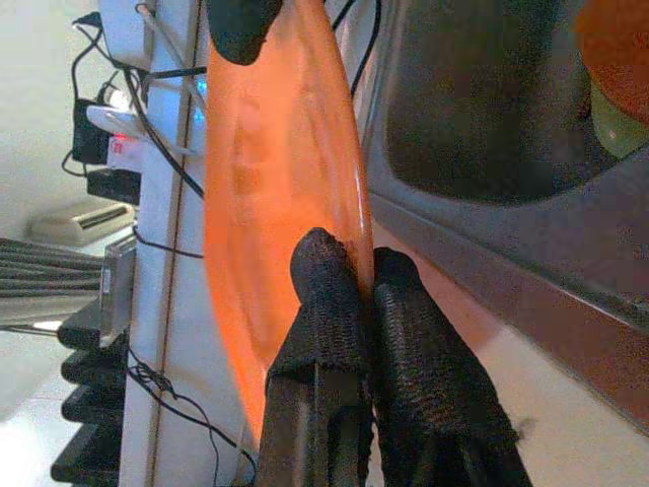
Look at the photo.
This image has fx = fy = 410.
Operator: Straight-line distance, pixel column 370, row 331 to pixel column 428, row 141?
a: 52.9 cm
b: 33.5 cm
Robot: b: 33.5 cm
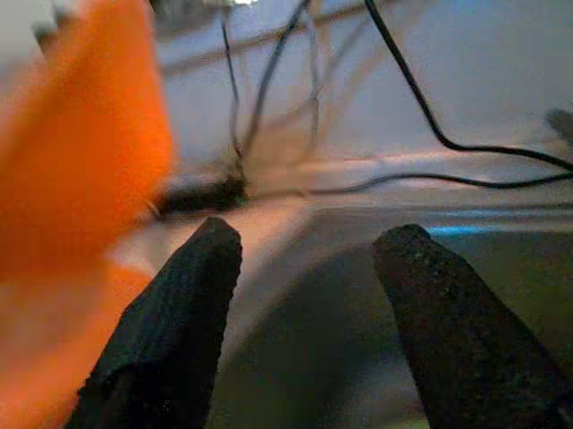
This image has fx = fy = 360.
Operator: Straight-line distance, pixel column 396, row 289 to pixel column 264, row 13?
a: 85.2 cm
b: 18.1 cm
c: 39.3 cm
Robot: c: 39.3 cm
